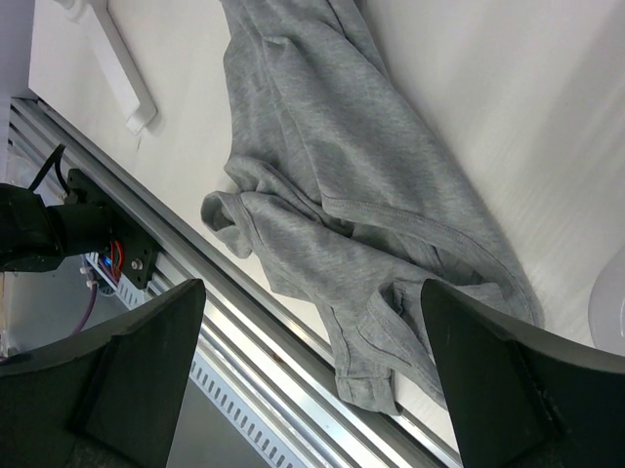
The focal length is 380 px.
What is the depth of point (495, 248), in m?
0.242
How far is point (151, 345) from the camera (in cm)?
10.2
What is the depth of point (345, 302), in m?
0.276
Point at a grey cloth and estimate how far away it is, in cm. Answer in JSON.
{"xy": [354, 210], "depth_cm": 26.6}
